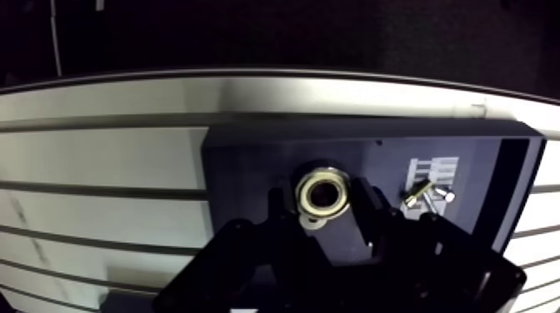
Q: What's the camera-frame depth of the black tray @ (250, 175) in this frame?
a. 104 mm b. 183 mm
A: b. 183 mm
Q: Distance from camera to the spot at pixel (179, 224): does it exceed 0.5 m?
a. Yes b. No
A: b. No
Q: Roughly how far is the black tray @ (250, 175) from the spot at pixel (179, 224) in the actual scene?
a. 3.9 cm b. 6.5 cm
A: b. 6.5 cm
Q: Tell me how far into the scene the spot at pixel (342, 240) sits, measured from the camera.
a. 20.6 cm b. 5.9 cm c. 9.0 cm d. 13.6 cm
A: a. 20.6 cm
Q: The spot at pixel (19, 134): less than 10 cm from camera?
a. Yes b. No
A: b. No
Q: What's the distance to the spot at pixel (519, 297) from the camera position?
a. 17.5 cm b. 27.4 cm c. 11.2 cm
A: b. 27.4 cm
